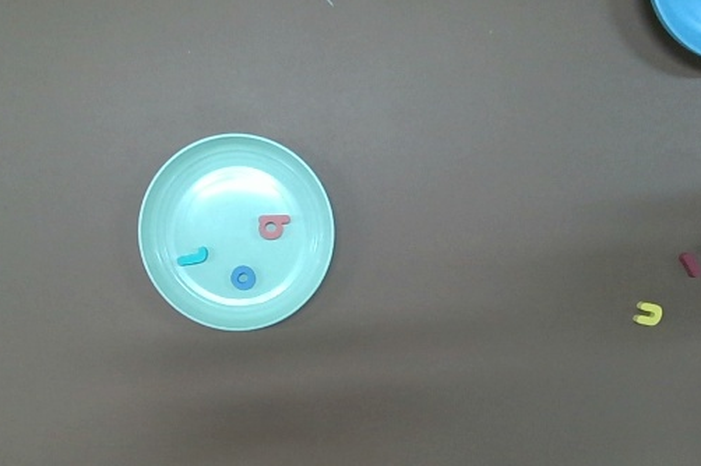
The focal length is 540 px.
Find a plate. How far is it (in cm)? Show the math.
Pixel: (235, 225)
Opposite edges: (138, 232), (334, 232)
Span in pixels = 334 - 138 = 196 px
Physical span ≈ 19.7 cm
Depth = focal length * physical span / span in pixels = 540 * 19.7 / 196 = 54.3 cm
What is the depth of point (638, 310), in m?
0.57
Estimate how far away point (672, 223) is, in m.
0.56
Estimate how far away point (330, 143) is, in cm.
55.3
